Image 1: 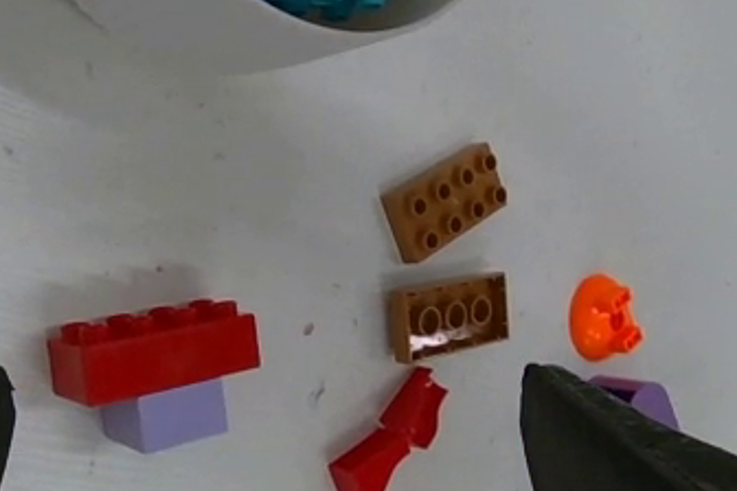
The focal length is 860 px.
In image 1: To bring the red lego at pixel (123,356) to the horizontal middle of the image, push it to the right.
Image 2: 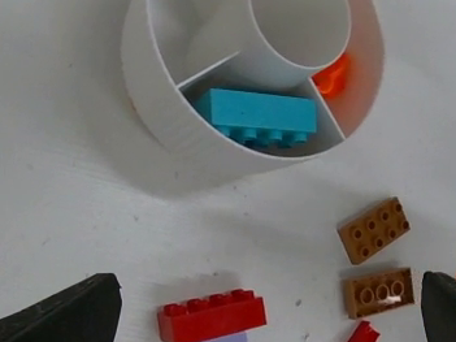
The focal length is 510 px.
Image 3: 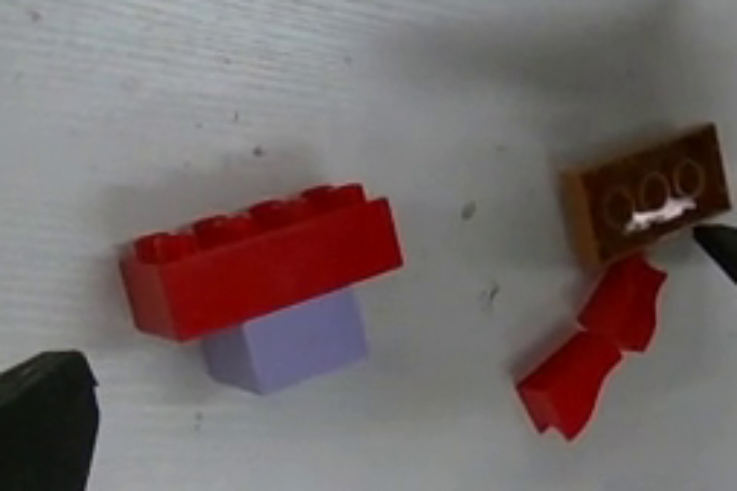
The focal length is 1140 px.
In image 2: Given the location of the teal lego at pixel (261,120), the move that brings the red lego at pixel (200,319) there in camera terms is 40 millimetres right, 115 millimetres up and 39 millimetres back.
